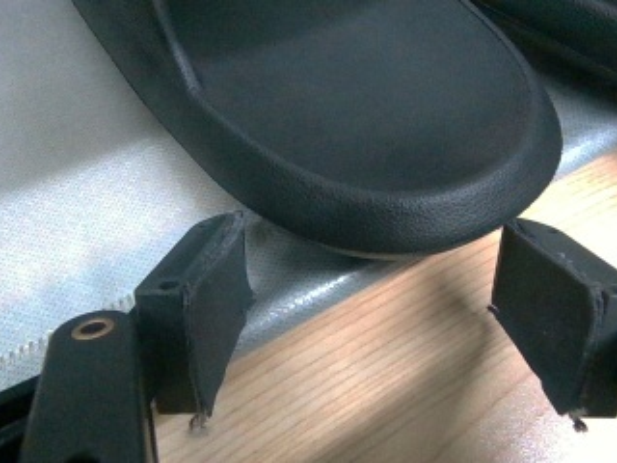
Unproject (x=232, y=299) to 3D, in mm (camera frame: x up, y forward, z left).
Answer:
(-13, 83, 15)

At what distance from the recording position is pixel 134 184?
0.448ft

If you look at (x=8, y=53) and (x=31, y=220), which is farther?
(x=8, y=53)

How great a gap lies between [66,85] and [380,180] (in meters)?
0.143

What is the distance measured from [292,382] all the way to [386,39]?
86mm

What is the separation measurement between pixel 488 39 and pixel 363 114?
3.8 cm

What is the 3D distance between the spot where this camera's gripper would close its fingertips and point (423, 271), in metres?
0.017

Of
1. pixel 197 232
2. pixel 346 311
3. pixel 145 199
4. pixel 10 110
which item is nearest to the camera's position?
pixel 197 232

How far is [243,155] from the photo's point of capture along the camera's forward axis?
84 millimetres

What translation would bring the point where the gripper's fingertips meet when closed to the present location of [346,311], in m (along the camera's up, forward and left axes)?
(-0.014, 0.000, 0.006)

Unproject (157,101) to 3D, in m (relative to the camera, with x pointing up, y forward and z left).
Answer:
(0.030, 0.099, 0.035)

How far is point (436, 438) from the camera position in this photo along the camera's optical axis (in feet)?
0.312

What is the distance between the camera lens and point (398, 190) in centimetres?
7.7

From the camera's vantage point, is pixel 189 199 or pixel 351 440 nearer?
pixel 351 440

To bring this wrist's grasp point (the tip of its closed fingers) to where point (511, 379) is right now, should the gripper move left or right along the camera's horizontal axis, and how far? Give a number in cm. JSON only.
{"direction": "right", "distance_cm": 3.4}

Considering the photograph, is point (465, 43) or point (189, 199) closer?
point (465, 43)

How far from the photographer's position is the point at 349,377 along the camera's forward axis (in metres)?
0.104

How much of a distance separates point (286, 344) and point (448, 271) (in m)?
0.050

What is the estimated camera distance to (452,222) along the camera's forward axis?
3.02 inches

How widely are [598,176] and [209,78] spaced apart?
0.124 m

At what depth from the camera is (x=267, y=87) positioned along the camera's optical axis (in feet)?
0.304

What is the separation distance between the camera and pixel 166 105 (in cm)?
9.7

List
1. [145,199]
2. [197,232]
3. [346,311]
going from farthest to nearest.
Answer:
[145,199] > [346,311] > [197,232]

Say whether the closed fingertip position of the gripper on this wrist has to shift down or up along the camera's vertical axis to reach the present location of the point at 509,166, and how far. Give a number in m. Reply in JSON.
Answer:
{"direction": "up", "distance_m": 0.020}

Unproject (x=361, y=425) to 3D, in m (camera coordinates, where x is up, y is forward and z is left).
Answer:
(-0.046, 0.098, -0.013)

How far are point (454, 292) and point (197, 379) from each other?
0.240 feet

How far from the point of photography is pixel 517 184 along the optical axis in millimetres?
79
